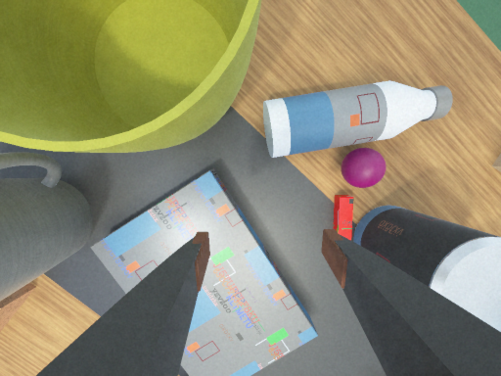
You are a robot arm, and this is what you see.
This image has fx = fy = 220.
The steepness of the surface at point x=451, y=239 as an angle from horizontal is 90 degrees.
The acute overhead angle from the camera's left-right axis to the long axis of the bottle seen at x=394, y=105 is 9 degrees.
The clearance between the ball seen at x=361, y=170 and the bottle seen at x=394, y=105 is 5 mm.
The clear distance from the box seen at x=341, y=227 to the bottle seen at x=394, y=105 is 51 mm.
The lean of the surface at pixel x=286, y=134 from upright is 70 degrees.
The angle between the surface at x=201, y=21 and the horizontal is 0 degrees.
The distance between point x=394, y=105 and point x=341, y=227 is 122 mm.
